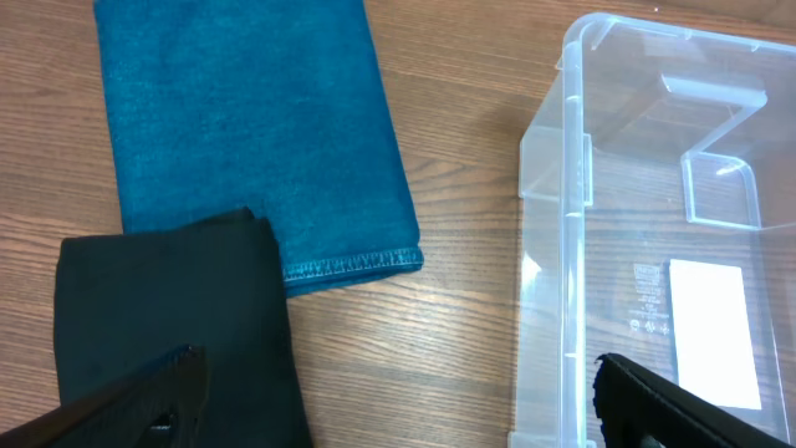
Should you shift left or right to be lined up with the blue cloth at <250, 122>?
left
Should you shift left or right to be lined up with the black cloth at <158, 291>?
left
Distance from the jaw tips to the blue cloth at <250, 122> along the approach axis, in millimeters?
approximately 256 millimeters
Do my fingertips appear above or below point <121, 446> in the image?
above
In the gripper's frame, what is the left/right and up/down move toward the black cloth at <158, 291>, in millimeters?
155 millimeters left, 80 millimeters down
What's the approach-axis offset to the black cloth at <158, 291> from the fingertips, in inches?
approximately 5.6 inches
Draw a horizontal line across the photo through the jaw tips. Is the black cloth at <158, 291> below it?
no
